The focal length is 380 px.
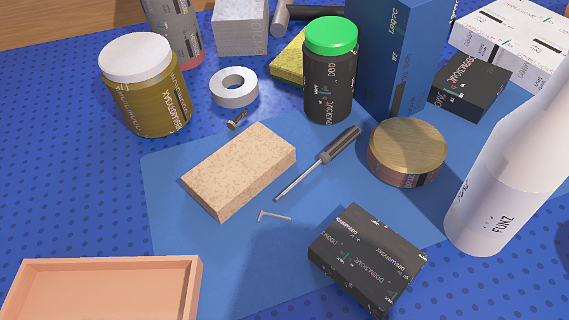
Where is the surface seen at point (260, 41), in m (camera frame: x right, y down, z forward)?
(-0.037, -0.179, 0.573)

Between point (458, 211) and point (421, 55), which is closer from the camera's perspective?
point (458, 211)

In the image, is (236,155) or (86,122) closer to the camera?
(236,155)

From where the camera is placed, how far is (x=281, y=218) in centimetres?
40.9

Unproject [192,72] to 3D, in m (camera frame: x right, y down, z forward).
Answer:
(-0.141, -0.134, 0.577)

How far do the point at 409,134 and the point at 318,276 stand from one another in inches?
7.44

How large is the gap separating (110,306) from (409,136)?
0.354 metres

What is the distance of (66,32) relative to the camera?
0.710 metres

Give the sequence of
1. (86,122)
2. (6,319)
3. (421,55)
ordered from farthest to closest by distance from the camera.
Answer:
(86,122)
(421,55)
(6,319)

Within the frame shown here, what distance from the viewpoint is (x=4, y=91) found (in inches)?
22.53

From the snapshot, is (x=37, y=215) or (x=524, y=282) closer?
(x=524, y=282)

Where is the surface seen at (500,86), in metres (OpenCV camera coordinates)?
(0.272, -0.093, 0.479)

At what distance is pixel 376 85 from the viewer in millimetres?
456

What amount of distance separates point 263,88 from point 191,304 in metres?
0.315

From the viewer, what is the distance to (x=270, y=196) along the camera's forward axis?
0.429m

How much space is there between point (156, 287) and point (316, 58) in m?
0.288

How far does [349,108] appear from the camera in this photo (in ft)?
1.586

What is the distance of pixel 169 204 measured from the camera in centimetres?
43.0

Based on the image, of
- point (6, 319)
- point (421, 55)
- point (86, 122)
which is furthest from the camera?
point (86, 122)

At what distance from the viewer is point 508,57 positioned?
1.676ft

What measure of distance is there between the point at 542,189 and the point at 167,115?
1.284 feet

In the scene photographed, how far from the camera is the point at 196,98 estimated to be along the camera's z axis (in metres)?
0.539

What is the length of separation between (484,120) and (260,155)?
0.951 ft
